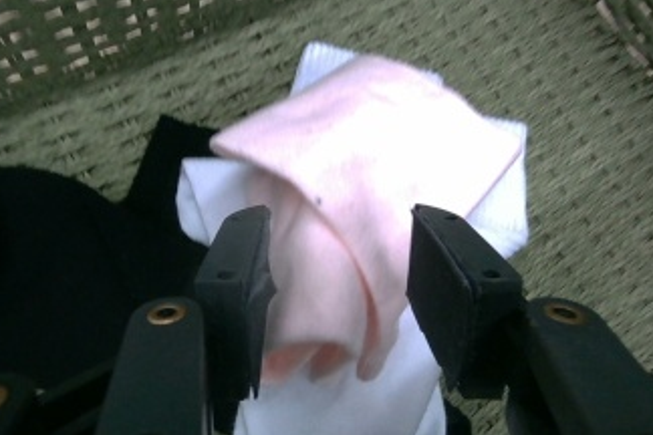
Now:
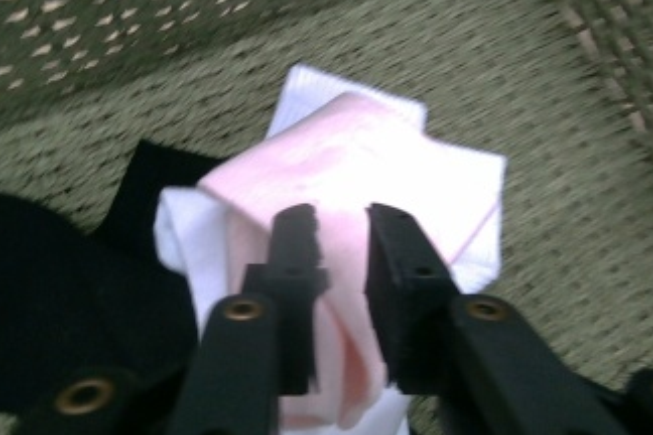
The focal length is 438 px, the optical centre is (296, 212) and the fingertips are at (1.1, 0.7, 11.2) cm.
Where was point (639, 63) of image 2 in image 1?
out of view
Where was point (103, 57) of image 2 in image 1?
[123, 42]
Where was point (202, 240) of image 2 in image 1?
[223, 207]
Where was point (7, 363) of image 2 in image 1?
[33, 336]
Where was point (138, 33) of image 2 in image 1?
[156, 16]
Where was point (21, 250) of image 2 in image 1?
[47, 223]
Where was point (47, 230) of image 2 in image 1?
[73, 203]
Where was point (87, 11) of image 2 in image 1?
out of view
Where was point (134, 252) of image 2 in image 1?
[157, 220]
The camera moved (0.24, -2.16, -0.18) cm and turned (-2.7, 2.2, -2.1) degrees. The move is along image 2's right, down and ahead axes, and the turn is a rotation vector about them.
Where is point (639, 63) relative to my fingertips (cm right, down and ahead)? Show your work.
Same point in image 1: out of view, so can't triangulate
Depth ≈ 23.5 cm
Right of the camera ≈ 18.7 cm
Down from the camera ≈ -8.1 cm
Offset = (right, down, depth) - fingertips = (18.7, -8.1, 23.5) - (1.1, 0.7, 11.2) = (17.6, -8.8, 12.3) cm
Between the fingers? no
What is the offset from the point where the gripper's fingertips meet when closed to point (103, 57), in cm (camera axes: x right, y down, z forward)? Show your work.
Same point in image 1: (123, 42)
Lens distortion: small
Corrected for the turn = (123, 42) rotated by (2.7, -2.2, 2.1) degrees = (106, 8)
Shift in y = 8 - 57 = -49 px
Pixels from centre = 8 - 212 = -204 px
Depth = (focal length × move down - pixels from centre × move ahead) / shift = (438 × (-2.16) - (-204) × (-0.18)) / (-49) = (-946.08 - 36.72) / (-49) = -982.8 / (-49) = 20.1 cm
Right of the camera = (x - centre x) × depth / focal length = (103 - 296) × 20.1 / 438 = -8.9 cm
Down from the camera = (y - centre y) × depth / focal length = (57 - 212) × 20.1 / 438 = -7.1 cm
Offset = (right, down, depth) - fingertips = (-8.9, -7.1, 20.1) - (1.1, 0.7, 11.2) = (-10.0, -7.8, 8.9) cm
Between the fingers? no
